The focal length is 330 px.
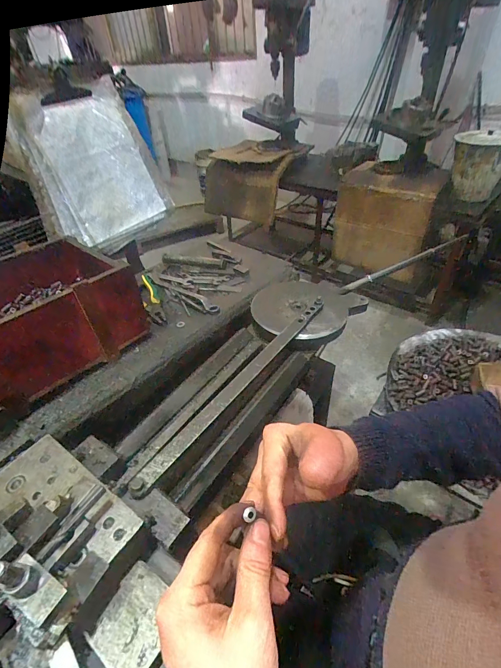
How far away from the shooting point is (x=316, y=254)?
93.21 inches

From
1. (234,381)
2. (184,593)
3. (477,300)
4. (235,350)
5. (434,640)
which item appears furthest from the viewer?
(477,300)

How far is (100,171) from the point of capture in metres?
0.769

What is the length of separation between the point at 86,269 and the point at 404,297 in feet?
5.853

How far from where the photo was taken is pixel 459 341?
756mm

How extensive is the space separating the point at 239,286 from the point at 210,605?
0.673 m

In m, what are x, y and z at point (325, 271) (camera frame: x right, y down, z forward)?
(0.529, -0.443, 2.335)

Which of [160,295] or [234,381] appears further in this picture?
[160,295]

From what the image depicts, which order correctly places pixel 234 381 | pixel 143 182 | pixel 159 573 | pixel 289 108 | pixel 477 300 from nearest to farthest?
pixel 159 573 < pixel 234 381 < pixel 143 182 < pixel 289 108 < pixel 477 300

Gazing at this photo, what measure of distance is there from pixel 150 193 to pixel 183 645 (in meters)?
0.927

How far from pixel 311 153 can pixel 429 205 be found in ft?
3.410

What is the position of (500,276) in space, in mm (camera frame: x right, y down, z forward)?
(1577, -363, 2092)

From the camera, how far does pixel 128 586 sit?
0.323 metres

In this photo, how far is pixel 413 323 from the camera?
1977 millimetres

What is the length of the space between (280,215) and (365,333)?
55.86 inches

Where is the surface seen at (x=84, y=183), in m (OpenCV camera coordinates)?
(-0.375, -0.342, 0.751)

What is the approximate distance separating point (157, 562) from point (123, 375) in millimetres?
339

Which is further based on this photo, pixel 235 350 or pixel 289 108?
pixel 289 108

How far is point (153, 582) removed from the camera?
32.6 centimetres

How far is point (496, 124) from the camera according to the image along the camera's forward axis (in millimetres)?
1959

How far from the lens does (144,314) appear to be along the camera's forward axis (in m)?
0.709

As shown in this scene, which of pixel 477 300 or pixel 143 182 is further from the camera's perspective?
pixel 477 300

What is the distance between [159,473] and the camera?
1.371ft
